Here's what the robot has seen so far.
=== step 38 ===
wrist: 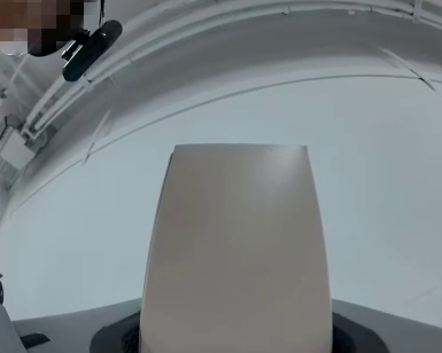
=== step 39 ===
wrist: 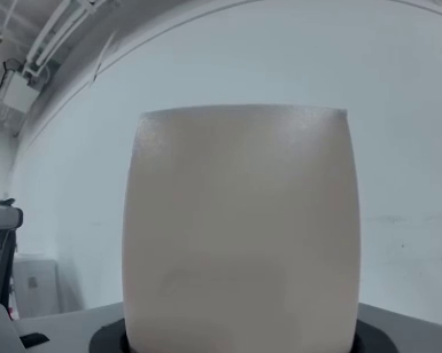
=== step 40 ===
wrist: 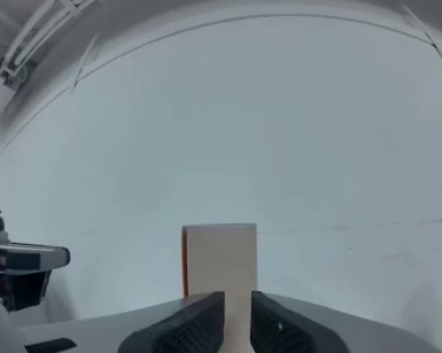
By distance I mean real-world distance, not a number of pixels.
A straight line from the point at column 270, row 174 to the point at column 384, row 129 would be 18 inches long.
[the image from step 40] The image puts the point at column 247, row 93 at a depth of 25 inches.
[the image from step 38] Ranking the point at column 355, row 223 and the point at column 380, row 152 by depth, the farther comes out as the point at column 380, row 152.
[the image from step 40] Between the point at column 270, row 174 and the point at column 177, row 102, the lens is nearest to the point at column 270, row 174.
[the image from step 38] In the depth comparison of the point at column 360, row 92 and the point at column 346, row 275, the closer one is the point at column 346, row 275.
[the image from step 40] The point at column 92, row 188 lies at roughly 28 inches from the camera.
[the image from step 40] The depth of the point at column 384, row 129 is 19 inches.
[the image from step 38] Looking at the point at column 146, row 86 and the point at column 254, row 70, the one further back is the point at column 146, row 86.
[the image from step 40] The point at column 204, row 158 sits 24 inches from the camera.
